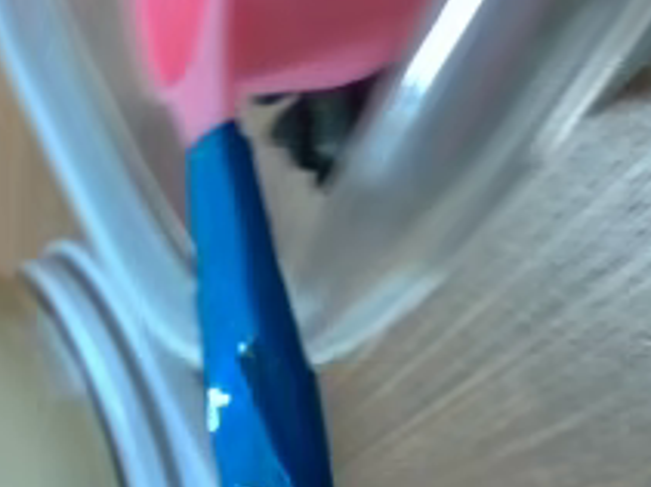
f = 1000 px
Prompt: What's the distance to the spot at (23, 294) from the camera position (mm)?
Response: 366 millimetres

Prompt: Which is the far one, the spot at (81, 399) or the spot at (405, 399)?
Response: the spot at (81, 399)

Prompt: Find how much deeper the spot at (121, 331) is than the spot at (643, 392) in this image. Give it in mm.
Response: 174 millimetres

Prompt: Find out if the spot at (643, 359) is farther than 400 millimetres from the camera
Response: no

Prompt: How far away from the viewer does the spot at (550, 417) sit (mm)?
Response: 205 millimetres

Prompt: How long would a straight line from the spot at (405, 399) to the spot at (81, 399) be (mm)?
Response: 141 millimetres

